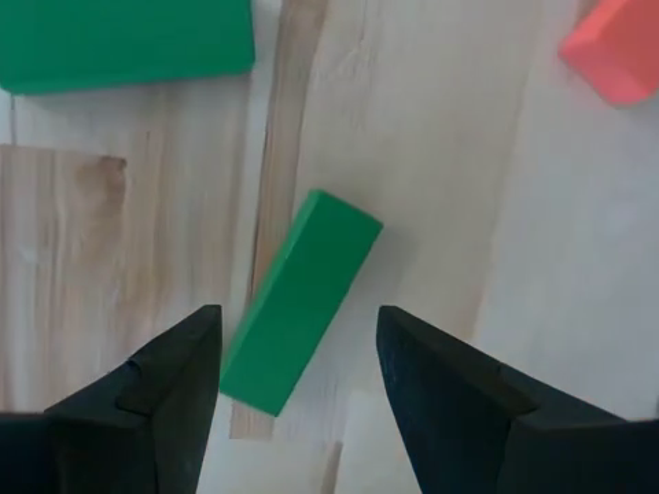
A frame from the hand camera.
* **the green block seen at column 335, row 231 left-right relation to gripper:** right
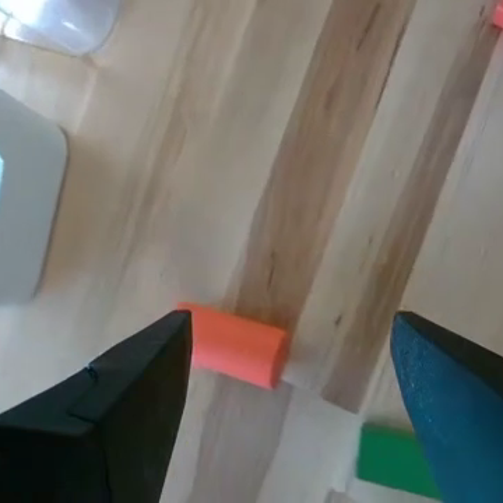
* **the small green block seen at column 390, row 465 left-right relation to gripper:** right
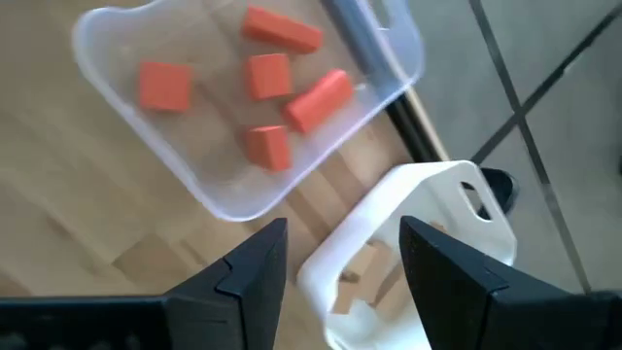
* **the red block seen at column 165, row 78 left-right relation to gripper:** left
